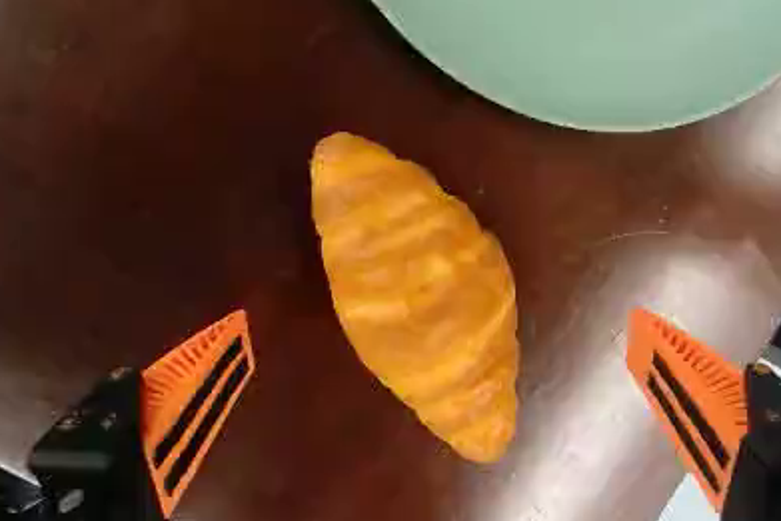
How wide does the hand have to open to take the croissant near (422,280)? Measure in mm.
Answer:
About 63 mm, judging by the image.
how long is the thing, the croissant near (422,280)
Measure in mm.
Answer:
That's around 137 mm.
